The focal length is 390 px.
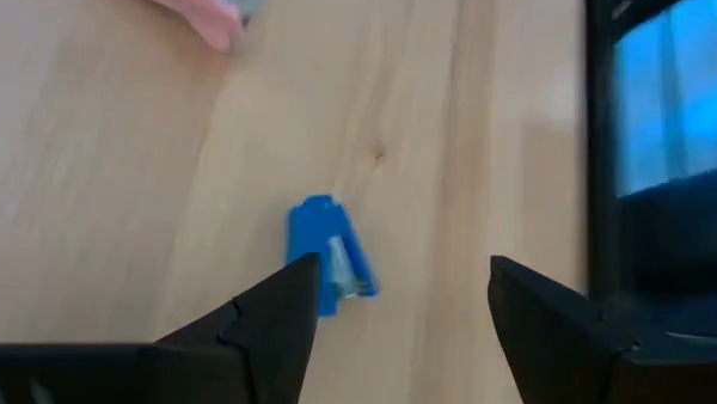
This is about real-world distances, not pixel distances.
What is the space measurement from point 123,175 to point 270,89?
0.057 meters

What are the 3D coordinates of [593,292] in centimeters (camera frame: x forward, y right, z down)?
(18.8, 11.7, 4.5)

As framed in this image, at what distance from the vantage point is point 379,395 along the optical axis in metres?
0.137

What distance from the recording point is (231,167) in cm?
13.3

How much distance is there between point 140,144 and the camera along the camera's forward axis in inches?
4.86

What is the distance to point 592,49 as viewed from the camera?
0.227m

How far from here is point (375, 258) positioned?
0.147 m

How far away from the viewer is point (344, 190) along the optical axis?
14.8 centimetres

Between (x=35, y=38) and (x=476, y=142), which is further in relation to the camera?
(x=476, y=142)

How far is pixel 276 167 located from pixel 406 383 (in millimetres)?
92

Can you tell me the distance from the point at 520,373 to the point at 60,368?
0.278 ft

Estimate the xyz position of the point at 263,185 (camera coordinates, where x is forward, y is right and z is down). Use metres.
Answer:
(0.136, -0.033, -0.006)

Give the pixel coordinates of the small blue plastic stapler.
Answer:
(329, 253)

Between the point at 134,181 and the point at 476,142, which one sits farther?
the point at 476,142

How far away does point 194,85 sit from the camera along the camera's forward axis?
0.438 ft

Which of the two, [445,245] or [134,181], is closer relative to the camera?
[134,181]

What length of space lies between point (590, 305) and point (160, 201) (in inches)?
4.72

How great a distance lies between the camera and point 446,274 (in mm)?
158
